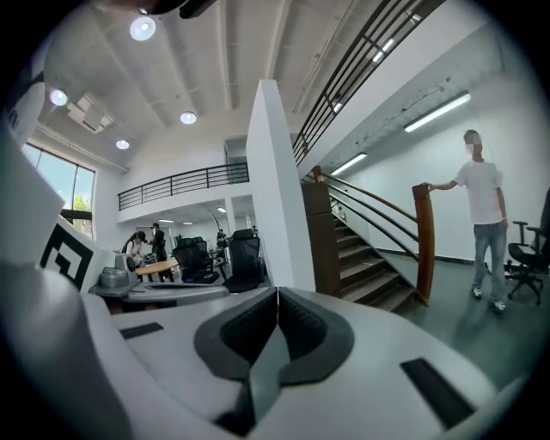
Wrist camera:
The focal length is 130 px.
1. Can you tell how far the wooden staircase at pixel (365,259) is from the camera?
155 centimetres
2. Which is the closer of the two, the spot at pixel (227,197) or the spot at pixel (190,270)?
the spot at pixel (190,270)
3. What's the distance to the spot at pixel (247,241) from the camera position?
201 centimetres
